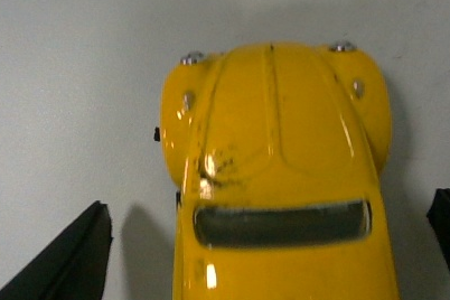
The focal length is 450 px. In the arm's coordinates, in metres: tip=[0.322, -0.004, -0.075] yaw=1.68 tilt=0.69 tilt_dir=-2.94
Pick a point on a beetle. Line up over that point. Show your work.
Beetle: at (278, 204)
Where the gripper would land: (251, 207)
Gap right in the picture ≈ 0.004 m
Gap up in the picture ≈ 0.003 m
Picture right, in the arm's axes = (cos(yaw), sin(yaw)) = (cos(1.68), sin(1.68)) = (-0.109, 0.994)
Picture up, in the arm's axes = (-sin(yaw), cos(yaw)) = (-0.994, -0.109)
Move = gap right · picture right + gap up · picture up = 0.004 · (-0.109, 0.994) + 0.003 · (-0.994, -0.109) = (-0.003, 0.004) m
Target = tip + move = (0.322, -0.004) + (-0.003, 0.004) = (0.319, 0.000) m
Distance to move = √((-0.003)² + 0.004²) = 0.005 m
Lined up already (within 0.02 m)? 0.005 < 0.02, so yes
